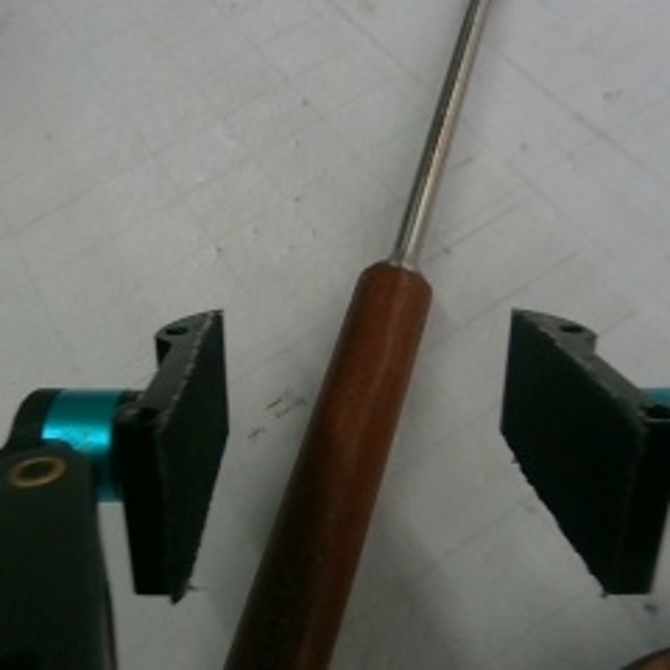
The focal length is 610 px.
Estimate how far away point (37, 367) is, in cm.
15.3
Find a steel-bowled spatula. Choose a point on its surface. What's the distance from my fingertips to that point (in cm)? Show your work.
Where the fingertips would meet: pixel (353, 379), depth ≈ 11.2 cm
Steel-bowled spatula: pixel (347, 462), depth ≈ 11.3 cm
Forward = object depth − fingertip depth = 11.3 − 11.2 = 0.1 cm
Right of the fingertips ≈ -0.1 cm
Down from the fingertips ≈ 1.5 cm
Total distance = √(forward² + right² + down²) = √(0.1² + (-0.1)² + 1.5²) = 1.5 cm
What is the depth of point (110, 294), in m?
0.160
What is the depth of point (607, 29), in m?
0.177
